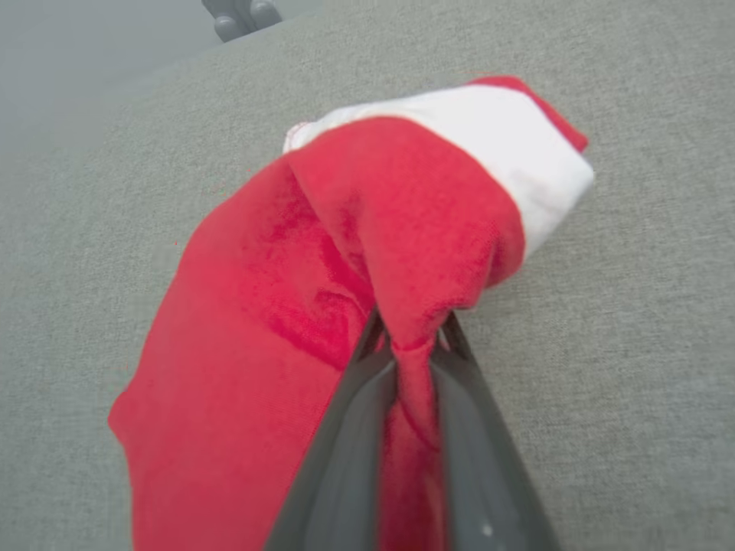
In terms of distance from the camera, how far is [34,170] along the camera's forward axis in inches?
13.76

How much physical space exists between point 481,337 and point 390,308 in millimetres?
88

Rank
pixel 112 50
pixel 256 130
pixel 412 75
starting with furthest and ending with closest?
pixel 112 50, pixel 256 130, pixel 412 75

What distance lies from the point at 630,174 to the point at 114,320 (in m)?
0.286

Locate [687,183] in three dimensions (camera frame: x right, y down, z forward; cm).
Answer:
(13.5, -3.9, 14.7)

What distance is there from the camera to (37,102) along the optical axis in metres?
0.735

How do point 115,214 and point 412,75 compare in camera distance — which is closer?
point 412,75

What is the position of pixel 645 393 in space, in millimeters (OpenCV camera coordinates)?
(101, 43, 128)

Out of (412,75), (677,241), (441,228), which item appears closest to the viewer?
(441,228)

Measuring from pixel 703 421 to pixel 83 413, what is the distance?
0.295 m

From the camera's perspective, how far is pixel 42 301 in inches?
10.48

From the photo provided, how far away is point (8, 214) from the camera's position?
0.333 m

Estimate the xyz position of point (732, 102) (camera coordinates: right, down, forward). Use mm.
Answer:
(164, -78, 152)

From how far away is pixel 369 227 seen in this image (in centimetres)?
8.4

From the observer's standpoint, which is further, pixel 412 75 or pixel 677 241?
pixel 412 75

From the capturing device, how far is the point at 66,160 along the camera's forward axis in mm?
332

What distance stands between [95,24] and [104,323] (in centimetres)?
63.1

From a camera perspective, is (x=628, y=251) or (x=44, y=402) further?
(x=44, y=402)

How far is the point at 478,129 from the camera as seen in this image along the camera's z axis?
8.4cm

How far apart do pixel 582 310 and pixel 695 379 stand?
0.044 meters

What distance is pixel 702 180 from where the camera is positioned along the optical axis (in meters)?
0.145

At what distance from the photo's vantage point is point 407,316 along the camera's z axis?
0.078 meters

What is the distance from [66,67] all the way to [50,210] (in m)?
0.556
